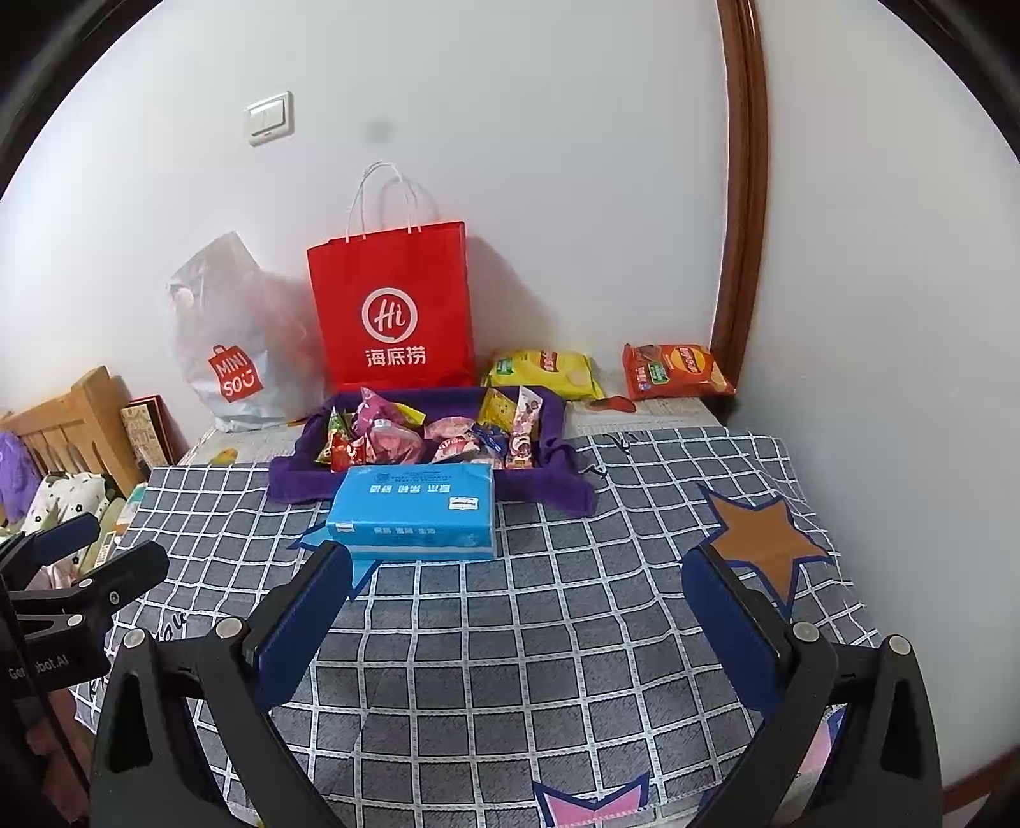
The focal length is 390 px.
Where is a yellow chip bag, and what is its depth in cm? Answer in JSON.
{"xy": [565, 372], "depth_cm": 62.1}
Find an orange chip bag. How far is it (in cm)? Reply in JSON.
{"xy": [653, 369], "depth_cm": 62.7}
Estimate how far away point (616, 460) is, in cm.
47.8
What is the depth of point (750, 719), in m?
0.199
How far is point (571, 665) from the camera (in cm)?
26.2
